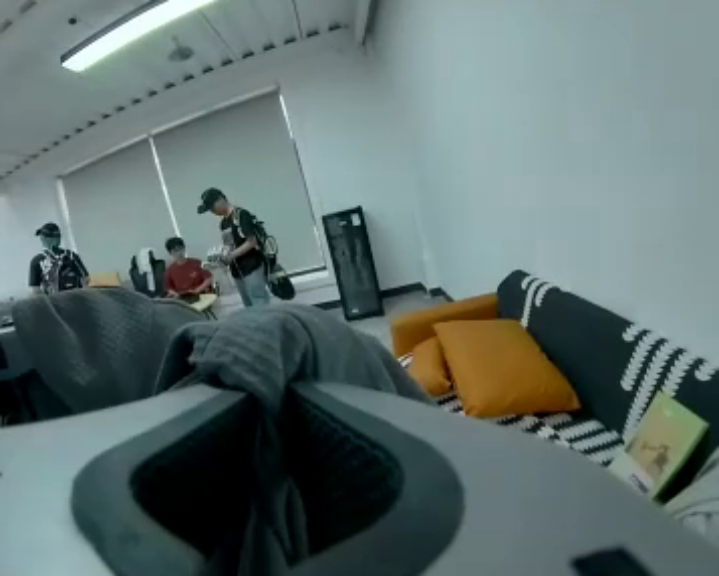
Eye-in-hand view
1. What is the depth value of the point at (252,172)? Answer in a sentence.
The point at (252,172) sits about 2.97 meters away.
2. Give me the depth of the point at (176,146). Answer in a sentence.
The depth is 2.80 meters.
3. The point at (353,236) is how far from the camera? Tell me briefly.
2.70 meters, roughly.
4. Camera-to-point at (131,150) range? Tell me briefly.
Depth: 2.74 meters.
